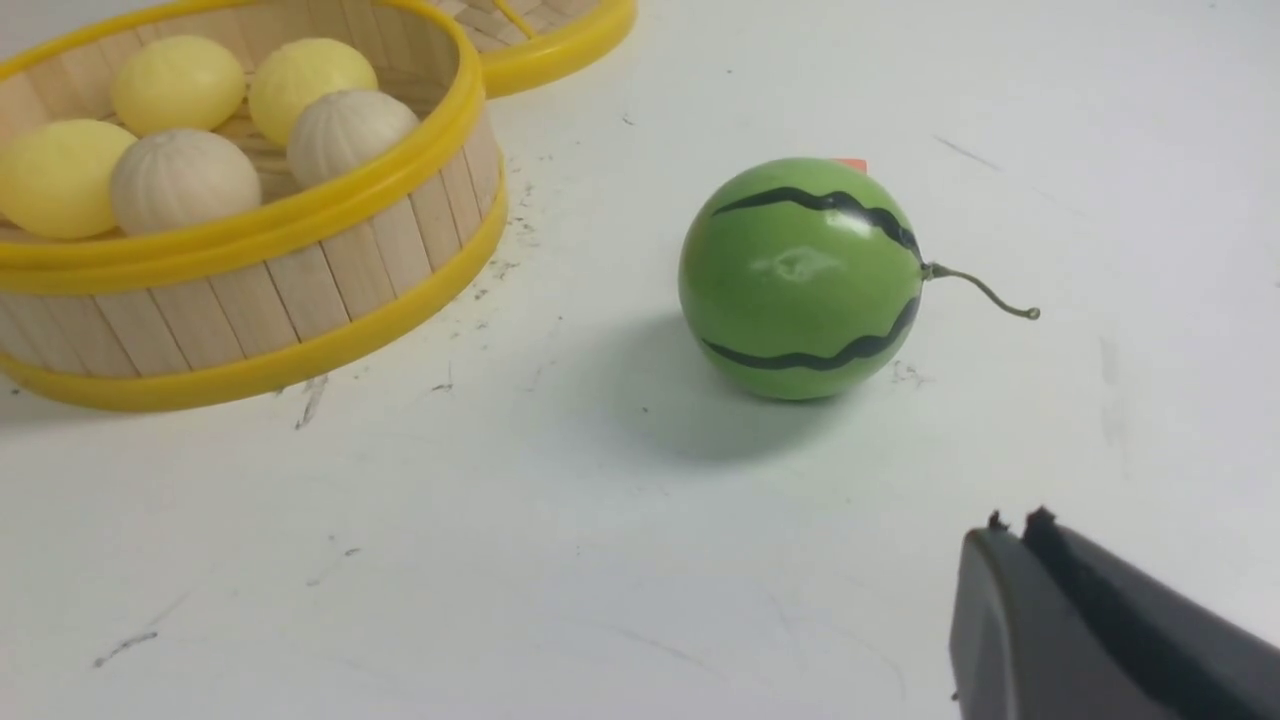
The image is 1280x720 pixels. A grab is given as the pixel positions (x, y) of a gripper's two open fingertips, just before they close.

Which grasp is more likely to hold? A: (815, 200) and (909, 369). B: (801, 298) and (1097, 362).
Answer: A

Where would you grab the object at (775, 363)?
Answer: [[674, 252], [933, 310]]

